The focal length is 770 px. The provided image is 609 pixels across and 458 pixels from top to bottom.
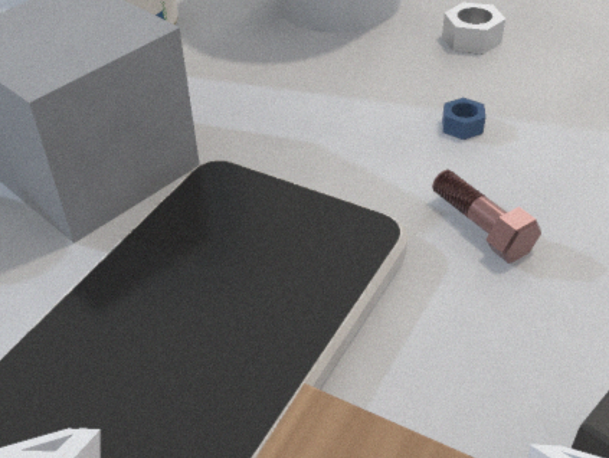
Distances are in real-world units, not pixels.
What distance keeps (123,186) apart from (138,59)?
0.04 m

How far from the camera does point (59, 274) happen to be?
0.21m

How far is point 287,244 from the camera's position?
20.8cm

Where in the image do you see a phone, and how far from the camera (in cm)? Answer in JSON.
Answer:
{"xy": [182, 356], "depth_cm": 18.1}

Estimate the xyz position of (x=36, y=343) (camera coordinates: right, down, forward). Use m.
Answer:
(-0.065, 0.028, 0.184)

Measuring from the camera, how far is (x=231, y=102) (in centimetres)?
27.2

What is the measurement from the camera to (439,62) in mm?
287

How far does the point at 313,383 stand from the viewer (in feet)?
0.58

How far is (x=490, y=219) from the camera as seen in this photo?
0.695ft

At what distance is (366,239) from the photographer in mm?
208

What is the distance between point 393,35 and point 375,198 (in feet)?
0.32

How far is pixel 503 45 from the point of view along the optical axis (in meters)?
0.29

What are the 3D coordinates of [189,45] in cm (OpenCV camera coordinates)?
(-4.5, -7.2, 30.3)

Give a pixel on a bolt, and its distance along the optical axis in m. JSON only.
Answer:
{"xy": [491, 219], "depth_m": 0.212}
